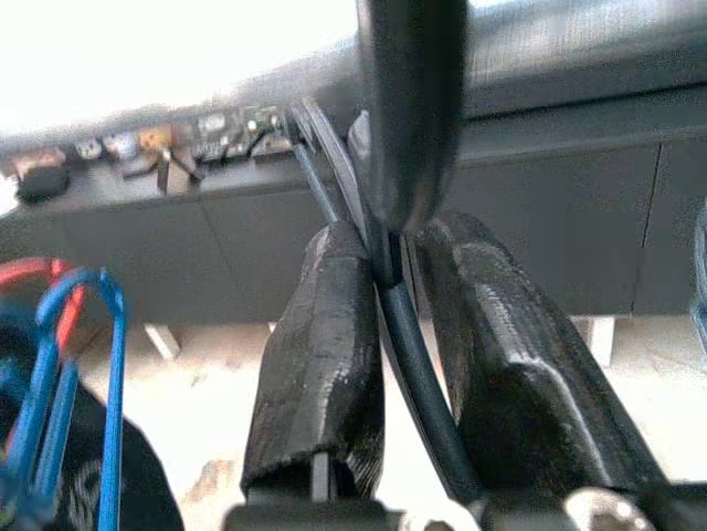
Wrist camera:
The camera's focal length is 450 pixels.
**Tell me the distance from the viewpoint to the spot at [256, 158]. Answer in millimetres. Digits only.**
896

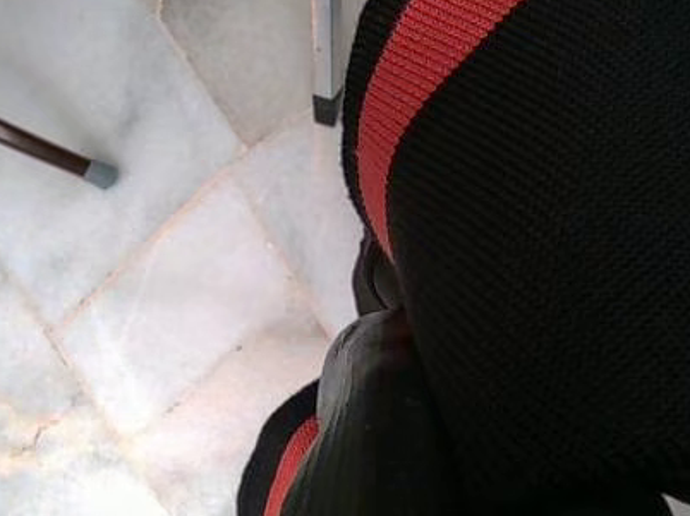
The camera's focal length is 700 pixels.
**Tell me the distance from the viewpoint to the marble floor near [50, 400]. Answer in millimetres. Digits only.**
736

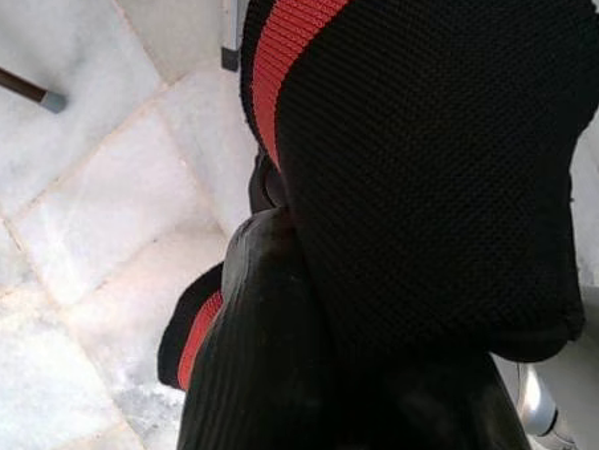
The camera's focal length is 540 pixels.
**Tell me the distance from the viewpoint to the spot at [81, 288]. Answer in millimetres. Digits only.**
695

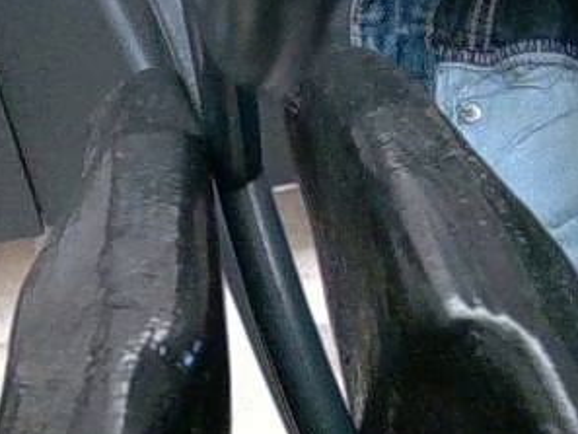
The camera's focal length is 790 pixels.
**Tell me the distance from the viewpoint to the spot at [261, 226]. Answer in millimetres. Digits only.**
83

